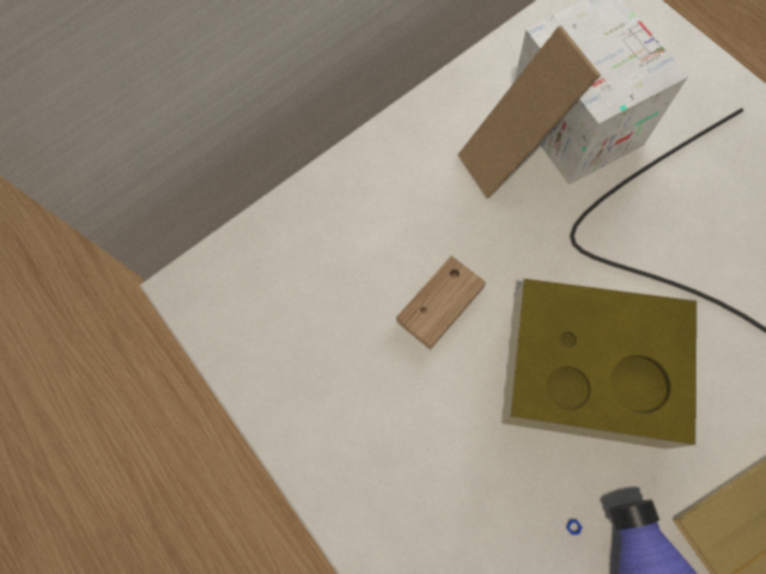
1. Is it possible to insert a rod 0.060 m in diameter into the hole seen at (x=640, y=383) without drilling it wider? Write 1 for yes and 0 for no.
0
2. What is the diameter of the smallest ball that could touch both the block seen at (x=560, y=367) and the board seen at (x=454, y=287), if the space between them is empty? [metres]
0.026
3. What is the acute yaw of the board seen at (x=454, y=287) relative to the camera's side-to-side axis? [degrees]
49
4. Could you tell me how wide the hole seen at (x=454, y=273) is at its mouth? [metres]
0.008
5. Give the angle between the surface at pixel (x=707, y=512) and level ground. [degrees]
1
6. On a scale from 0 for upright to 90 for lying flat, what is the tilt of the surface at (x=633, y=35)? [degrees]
90
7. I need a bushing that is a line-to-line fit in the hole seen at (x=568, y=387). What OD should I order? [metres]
0.030
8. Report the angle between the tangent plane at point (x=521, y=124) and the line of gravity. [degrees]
34
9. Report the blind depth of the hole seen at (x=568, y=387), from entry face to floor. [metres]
0.005
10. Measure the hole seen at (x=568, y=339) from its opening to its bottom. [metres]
0.004
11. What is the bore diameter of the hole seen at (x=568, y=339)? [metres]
0.012
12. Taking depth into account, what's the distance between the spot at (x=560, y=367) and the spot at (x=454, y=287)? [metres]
0.106
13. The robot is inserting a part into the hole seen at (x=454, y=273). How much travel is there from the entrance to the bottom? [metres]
0.014
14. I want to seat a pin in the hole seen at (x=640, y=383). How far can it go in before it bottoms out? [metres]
0.008
